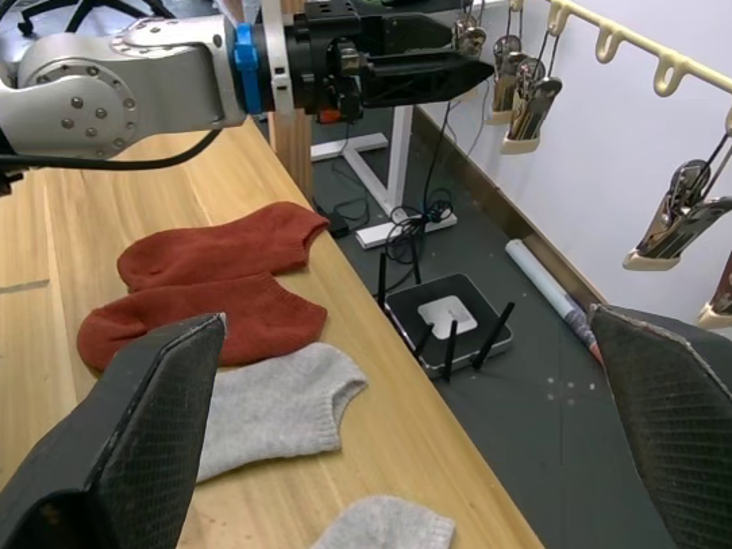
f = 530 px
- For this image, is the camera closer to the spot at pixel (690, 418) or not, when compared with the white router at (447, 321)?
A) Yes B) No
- A
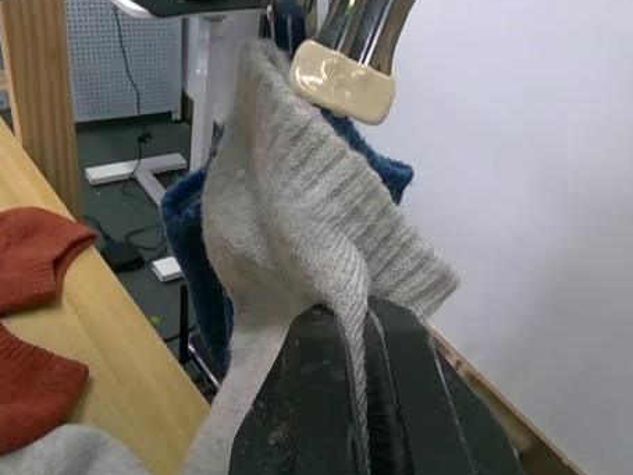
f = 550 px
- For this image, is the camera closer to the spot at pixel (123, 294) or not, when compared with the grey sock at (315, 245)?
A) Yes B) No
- B
